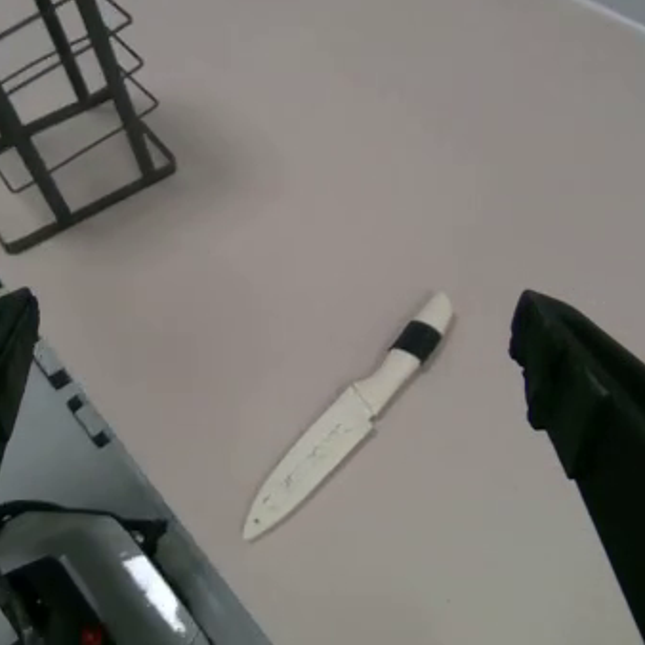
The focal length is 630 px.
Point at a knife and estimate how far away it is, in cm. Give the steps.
Position in the image: (338, 432)
Edge pixels: (242, 533), (451, 311)
Apparent span = sqrt((451 - 242)^2 + (533 - 311)^2) = 305 px
True span ≈ 19.1 cm
Distance from the camera = focal length * true span / apparent span = 630 * 19.1 / 305 = 39.5 cm
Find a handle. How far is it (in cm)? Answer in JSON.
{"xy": [418, 340], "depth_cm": 38.6}
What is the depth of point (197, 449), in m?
0.385
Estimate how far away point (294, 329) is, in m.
0.416
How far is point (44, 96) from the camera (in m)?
0.558
